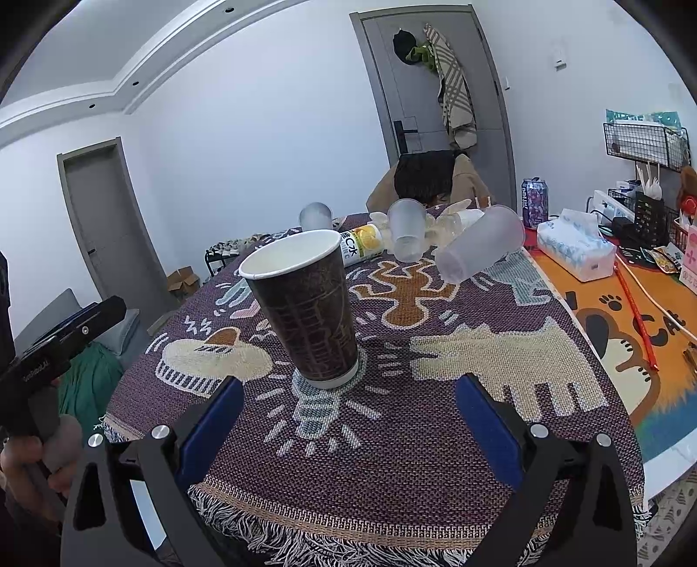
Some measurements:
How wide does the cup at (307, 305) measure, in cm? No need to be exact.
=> 7
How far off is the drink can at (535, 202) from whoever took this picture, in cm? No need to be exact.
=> 45
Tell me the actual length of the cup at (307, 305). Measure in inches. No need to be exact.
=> 5
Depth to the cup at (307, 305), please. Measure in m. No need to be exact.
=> 0.20
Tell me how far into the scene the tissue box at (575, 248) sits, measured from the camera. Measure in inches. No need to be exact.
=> 11
